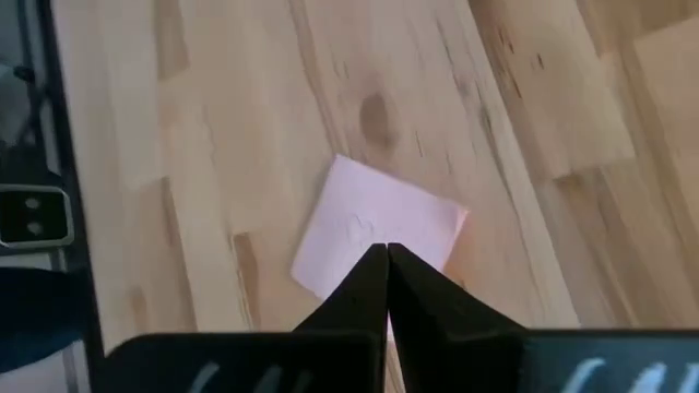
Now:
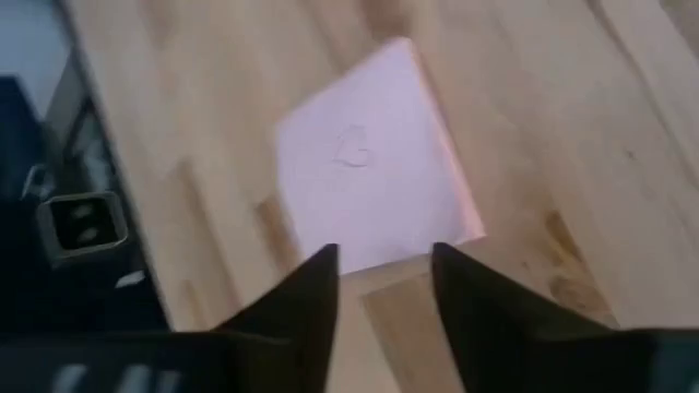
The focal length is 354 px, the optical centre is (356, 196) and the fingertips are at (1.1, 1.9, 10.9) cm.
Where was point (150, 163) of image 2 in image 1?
[120, 172]
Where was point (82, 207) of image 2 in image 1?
[33, 200]
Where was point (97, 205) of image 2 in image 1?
[45, 199]
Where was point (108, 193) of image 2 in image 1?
[61, 190]
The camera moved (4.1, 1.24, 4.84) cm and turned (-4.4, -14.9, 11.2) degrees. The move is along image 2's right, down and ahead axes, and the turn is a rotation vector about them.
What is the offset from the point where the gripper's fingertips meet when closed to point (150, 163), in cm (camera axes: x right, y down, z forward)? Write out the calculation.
Same point in image 1: (120, 172)
Lens distortion: small
With the camera's turn undone = (120, 172) rotated by (4.4, 14.9, -11.2) degrees = (232, 182)
Shift in x = 232 - 150 = 82 px
Pixels from centre = 232 - 356 = -124 px
Depth = (focal length · move right - pixels from centre · move ahead) / shift = (354 · 4.1 - (-124) · 4.84) / 82 = (1451.4 - (-600.16)) / 82 = 2051.56 / 82 = 25.0 cm
Right of the camera ≈ -14.7 cm
Down from the camera ≈ -2.3 cm
Offset = (right, down, depth) - fingertips = (-14.7, -2.3, 25.0) - (1.1, 1.9, 10.9) = (-15.8, -4.2, 14.1) cm
Is that point where the fingertips would close? no
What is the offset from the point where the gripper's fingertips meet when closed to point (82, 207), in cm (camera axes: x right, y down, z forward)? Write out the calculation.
Same point in image 1: (33, 200)
Lens distortion: small
With the camera's turn undone = (33, 200) rotated by (4.4, 14.9, -11.2) degrees = (175, 219)
Shift in x = 175 - 82 = 93 px
Pixels from centre = 175 - 356 = -181 px
Depth = (focal length · move right - pixels from centre · move ahead) / shift = (354 · 4.1 - (-181) · 4.84) / 93 = (1451.4 - (-876.04)) / 93 = 2327.44 / 93 = 25.0 cm
Right of the camera ≈ -19.6 cm
Down from the camera ≈ 0.9 cm
Offset = (right, down, depth) - fingertips = (-19.6, 0.9, 25.0) - (1.1, 1.9, 10.9) = (-20.7, -1.0, 14.1) cm
Is that point where the fingertips would close? no
